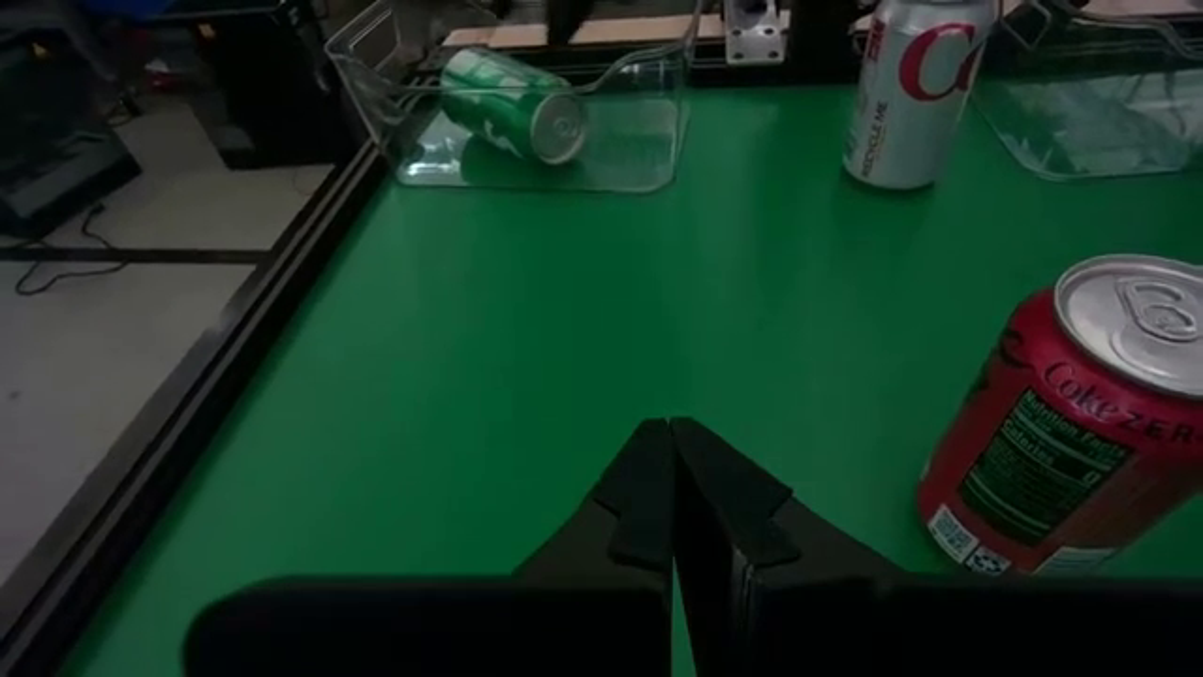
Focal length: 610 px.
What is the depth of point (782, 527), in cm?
6.6
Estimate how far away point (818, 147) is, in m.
0.473
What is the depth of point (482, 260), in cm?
41.7
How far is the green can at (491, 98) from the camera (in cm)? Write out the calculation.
Actual size ≈ 12.3 cm
Endpoints: (439, 78), (585, 135)
Apparent size = √((585 − 439)² + (135 − 78)²) = 157 px
Distance from the camera = focal length × actual size / apparent size = 610 × 12.3 / 157 = 47.8 cm
